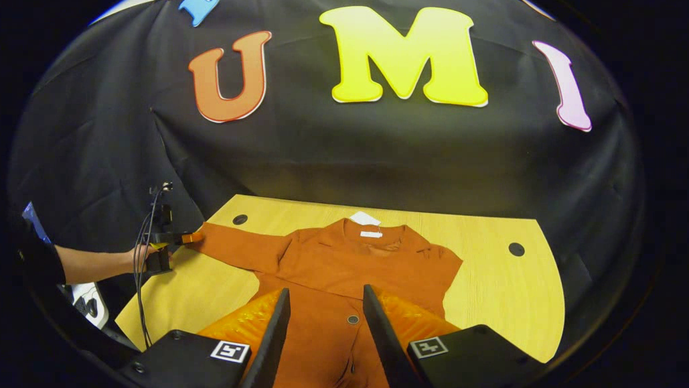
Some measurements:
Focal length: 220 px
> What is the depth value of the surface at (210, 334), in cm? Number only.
6.8
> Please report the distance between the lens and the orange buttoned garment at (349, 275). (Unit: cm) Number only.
43.9
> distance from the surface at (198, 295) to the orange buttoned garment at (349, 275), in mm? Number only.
386
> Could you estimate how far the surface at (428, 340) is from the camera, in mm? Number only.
67
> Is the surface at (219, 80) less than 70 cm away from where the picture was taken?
Yes
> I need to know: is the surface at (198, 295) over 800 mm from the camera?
No
